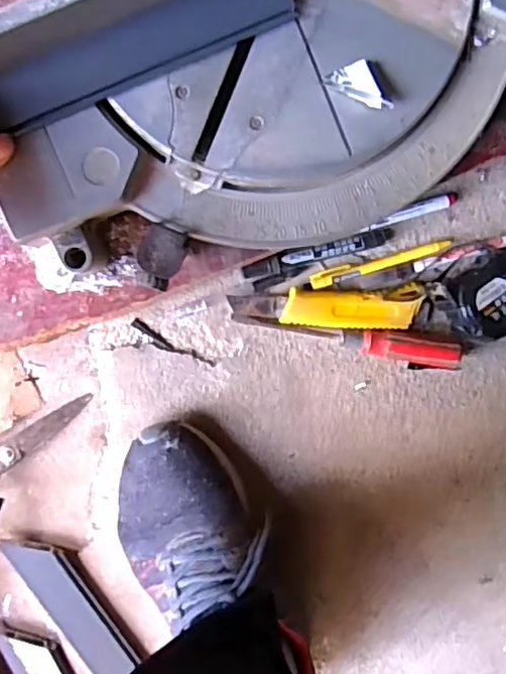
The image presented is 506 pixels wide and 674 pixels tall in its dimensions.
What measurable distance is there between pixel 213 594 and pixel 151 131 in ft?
1.15

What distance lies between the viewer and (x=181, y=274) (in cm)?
50.9

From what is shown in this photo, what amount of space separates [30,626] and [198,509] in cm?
20.5

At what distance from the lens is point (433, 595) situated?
61.5cm

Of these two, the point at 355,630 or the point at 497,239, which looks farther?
the point at 355,630

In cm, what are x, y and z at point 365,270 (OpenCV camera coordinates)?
(9.8, -6.0, 54.9)

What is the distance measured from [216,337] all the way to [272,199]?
0.15m

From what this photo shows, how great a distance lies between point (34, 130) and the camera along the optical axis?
1.339ft

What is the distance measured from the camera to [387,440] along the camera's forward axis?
58.7cm

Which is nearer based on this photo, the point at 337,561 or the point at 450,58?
the point at 450,58

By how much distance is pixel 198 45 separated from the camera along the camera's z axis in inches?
16.44

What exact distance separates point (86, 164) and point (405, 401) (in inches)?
13.82

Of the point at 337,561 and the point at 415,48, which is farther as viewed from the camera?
the point at 337,561

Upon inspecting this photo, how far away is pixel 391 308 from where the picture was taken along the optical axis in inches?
21.52

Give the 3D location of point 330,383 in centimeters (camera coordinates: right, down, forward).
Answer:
(6.9, 4.0, 57.1)

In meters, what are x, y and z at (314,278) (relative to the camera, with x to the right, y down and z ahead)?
(0.054, -0.053, 0.547)

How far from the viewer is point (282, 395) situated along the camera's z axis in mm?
568

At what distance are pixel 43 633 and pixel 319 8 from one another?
1.870 feet

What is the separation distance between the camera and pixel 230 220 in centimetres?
45.2

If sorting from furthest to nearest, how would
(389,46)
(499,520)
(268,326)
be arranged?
(499,520), (268,326), (389,46)

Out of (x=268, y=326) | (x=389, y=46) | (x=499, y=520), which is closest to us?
(x=389, y=46)

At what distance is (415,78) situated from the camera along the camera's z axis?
1.395ft

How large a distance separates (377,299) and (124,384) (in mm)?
233
